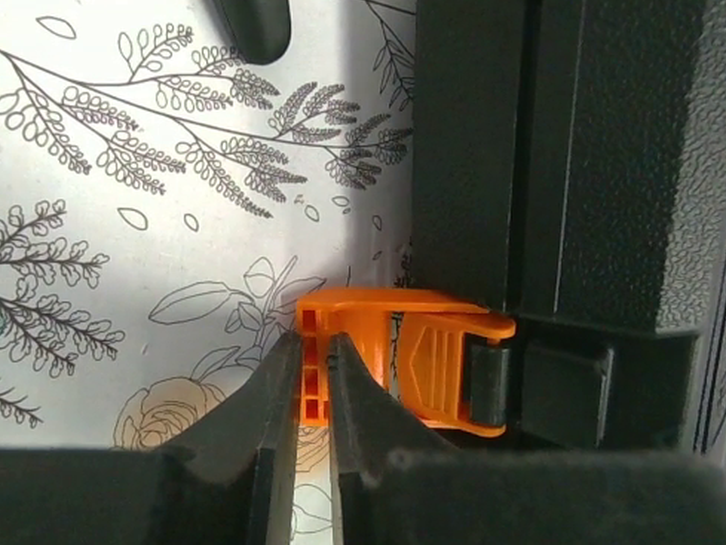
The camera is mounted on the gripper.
Say which is nearer to the lens: the spot at [235, 449] or the spot at [651, 158]. Format: JSON Answer: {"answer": "spot at [235, 449]"}
What's the depth to the spot at [61, 300] in centimetres? Format: JSON Answer: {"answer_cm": 10.6}
Between the spot at [262, 8] and the spot at [260, 281], how much farther out is the latter in centimetres? Format: JSON Answer: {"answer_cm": 2.7}
How far does the camera sit from the spot at [288, 184] in centimetres? Format: JSON Answer: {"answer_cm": 14.0}
